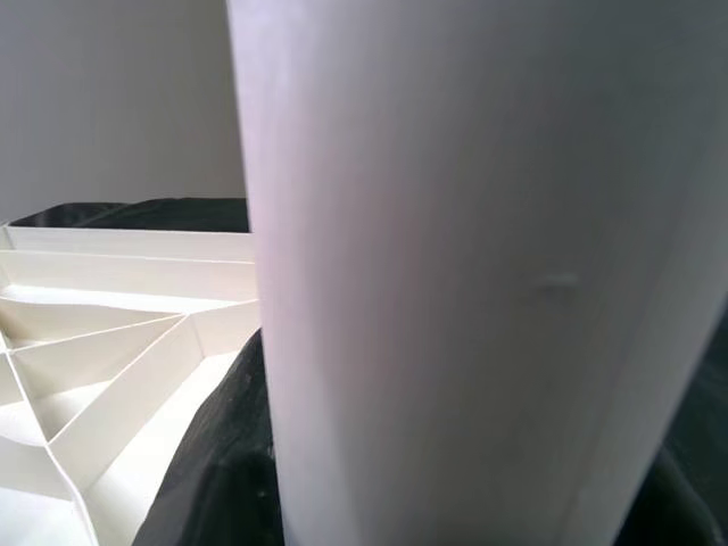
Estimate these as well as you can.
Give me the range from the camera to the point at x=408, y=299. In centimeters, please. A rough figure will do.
Estimated at 5 centimeters.
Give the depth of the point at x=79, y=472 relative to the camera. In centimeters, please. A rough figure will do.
Roughly 18 centimeters from the viewpoint.
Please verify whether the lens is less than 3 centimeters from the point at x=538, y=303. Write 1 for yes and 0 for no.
0
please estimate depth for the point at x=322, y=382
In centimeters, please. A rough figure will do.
6 centimeters, roughly.
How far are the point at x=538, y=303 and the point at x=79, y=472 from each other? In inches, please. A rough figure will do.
Just about 8 inches.
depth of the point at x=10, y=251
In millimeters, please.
356 millimeters from the camera.
